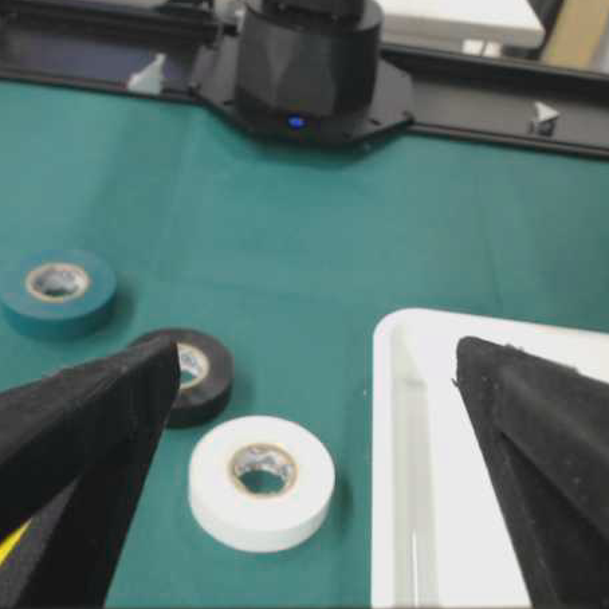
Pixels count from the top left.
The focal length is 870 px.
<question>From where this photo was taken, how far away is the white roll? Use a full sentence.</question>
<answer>Judging by eye, the white roll is 17.4 inches from the camera.</answer>
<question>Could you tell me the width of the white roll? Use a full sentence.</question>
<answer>The span of the white roll from edge to edge is 3.0 inches.</answer>
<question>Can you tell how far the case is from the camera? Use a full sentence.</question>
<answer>The distance from the camera to the case comes out to 18.9 inches.</answer>
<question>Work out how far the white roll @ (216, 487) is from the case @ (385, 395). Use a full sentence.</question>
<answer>The estimated distance from the case to the white roll is 4.1 inches.</answer>
